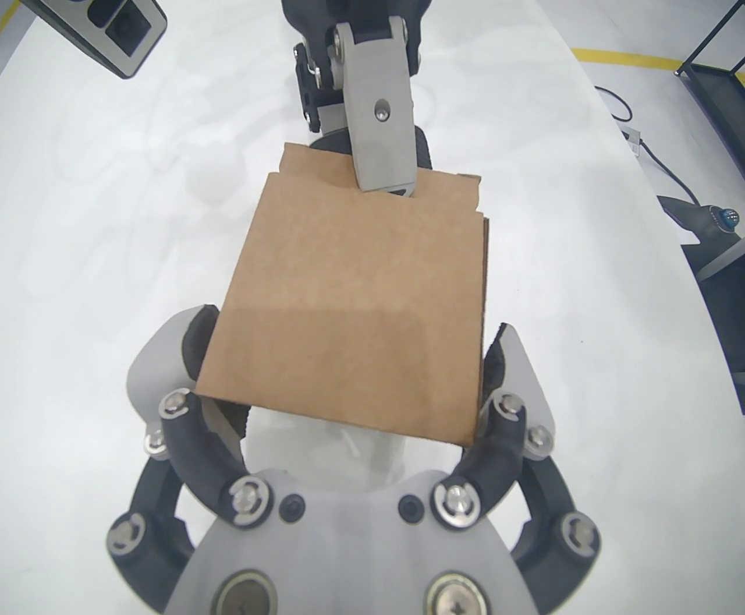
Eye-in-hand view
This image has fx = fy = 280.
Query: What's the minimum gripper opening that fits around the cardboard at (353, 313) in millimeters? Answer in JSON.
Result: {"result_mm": 82}
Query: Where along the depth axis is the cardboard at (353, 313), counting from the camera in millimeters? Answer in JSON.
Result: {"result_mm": 87}
